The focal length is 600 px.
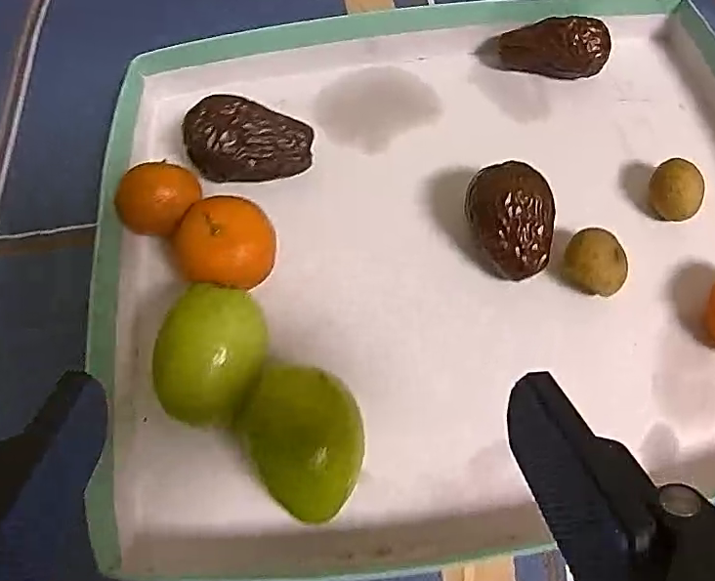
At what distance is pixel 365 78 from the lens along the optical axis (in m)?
0.275

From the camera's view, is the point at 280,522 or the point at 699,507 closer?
the point at 699,507

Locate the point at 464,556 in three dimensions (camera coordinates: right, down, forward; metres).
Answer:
(0.035, 0.085, 0.176)

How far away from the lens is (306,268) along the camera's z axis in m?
0.237

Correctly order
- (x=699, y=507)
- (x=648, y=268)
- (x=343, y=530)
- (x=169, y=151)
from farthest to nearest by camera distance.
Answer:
(x=169, y=151), (x=648, y=268), (x=343, y=530), (x=699, y=507)

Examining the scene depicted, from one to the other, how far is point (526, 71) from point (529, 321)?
12.6cm

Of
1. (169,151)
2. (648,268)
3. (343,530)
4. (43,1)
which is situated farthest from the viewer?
(43,1)

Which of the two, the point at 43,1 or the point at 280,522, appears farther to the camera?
the point at 43,1

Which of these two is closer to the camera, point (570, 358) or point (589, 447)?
point (589, 447)

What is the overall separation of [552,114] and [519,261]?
3.50 inches

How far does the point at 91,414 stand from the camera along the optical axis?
0.325ft

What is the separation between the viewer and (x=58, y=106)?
28.5 centimetres

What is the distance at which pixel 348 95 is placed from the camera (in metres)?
0.271

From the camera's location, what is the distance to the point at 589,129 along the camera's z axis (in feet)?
0.839

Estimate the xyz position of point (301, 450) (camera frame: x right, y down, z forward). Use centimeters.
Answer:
(-1.7, 5.0, 18.1)

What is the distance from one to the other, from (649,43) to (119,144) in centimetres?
27.5

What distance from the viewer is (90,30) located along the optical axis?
1.005 feet

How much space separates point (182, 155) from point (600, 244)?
0.608 feet

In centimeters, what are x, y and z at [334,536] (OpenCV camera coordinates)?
(-0.7, 8.6, 19.7)

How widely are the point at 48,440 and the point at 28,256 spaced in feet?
0.660

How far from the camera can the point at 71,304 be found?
23.9cm

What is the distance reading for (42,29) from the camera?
31.1 cm

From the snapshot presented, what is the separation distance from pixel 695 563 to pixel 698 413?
6.48 inches
